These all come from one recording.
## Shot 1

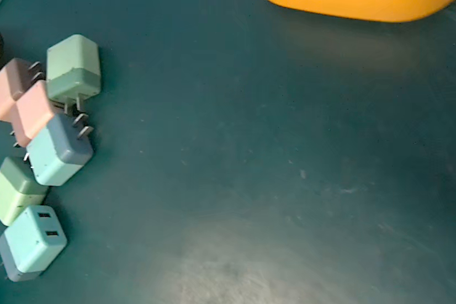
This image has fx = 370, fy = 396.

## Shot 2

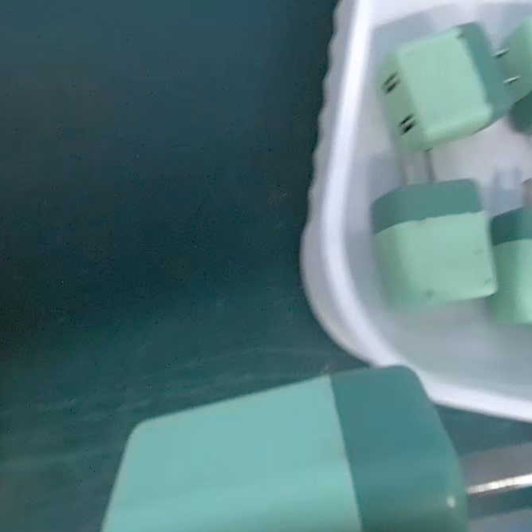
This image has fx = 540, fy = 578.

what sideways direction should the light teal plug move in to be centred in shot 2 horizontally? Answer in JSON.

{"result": "left"}

